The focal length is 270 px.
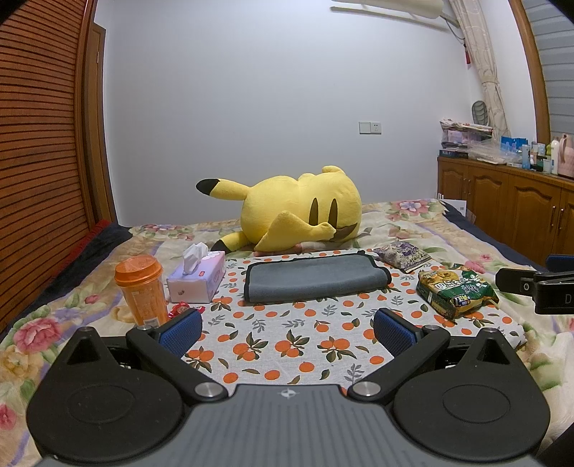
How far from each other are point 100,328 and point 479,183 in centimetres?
196.5

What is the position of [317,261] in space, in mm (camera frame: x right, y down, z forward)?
(68, 31, 656)

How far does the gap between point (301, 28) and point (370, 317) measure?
197.0cm

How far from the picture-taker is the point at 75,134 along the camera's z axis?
2.226 feet

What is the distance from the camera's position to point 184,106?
1.579 metres

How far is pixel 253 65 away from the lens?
4.983ft

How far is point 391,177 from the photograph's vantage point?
186.2 centimetres

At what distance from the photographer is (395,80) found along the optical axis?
1.596 meters

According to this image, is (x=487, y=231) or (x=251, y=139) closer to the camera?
(x=487, y=231)

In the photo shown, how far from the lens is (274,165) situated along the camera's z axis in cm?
178.8

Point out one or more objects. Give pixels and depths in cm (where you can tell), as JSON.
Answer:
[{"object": "tissue box", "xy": [197, 278], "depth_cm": 50.0}, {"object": "green snack bag", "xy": [456, 289], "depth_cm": 42.1}, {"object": "orange-print cloth", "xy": [287, 338], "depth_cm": 40.5}, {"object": "purple packet", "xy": [402, 253], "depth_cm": 61.8}, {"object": "yellow plush", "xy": [298, 212]}, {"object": "red candy", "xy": [179, 308]}]

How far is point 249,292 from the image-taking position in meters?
0.500

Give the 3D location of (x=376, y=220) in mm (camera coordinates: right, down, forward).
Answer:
(349, -113, 1027)

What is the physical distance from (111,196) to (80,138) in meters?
1.135

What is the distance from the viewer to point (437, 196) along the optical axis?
1911 millimetres

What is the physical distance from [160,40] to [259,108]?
1.000 meters

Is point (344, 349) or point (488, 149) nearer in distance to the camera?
point (344, 349)

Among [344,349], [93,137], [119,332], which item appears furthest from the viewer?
[93,137]
